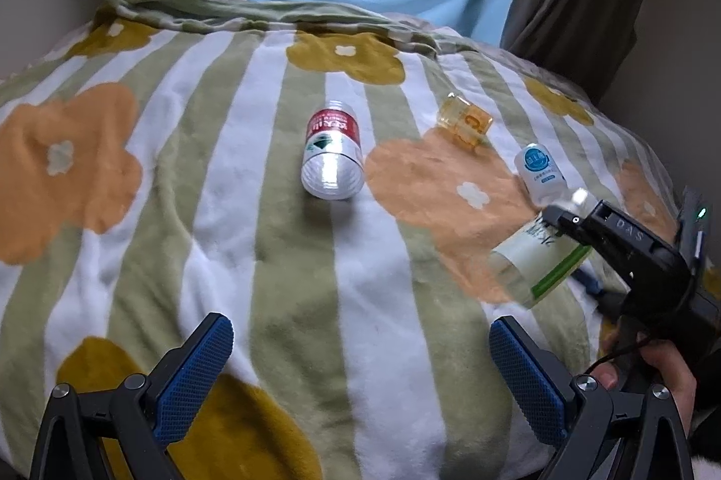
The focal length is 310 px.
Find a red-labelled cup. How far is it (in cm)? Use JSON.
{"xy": [332, 151], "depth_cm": 27.6}
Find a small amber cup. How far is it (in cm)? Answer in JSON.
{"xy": [465, 120], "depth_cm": 42.0}
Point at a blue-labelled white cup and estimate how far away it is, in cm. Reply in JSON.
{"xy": [540, 171], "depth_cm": 36.3}
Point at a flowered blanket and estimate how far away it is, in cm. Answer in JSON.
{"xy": [261, 249], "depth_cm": 25.0}
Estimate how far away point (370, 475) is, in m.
0.160
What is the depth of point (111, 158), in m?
0.255
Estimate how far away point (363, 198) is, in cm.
31.2
